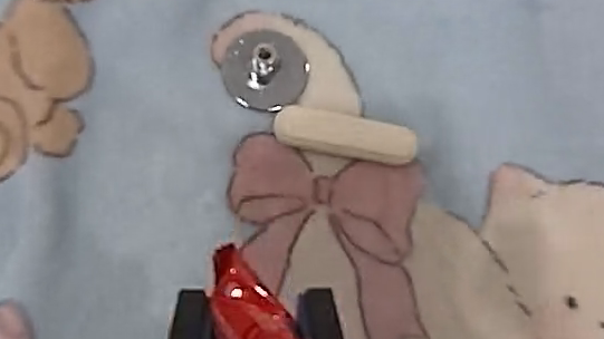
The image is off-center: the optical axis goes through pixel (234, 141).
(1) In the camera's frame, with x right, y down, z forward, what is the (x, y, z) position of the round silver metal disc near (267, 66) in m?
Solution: (0.006, -0.029, 0.303)
